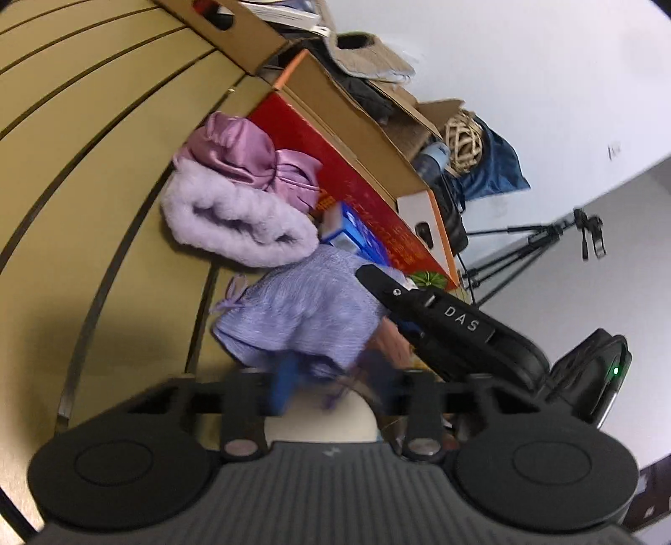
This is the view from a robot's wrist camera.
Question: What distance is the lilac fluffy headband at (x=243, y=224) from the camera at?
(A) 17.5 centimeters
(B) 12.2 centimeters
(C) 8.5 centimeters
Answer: A

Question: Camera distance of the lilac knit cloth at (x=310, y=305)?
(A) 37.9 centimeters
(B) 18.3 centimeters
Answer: B

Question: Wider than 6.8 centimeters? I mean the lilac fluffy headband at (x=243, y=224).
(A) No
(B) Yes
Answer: A

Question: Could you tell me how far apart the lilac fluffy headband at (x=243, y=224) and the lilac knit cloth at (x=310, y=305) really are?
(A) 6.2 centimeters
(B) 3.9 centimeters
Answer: A

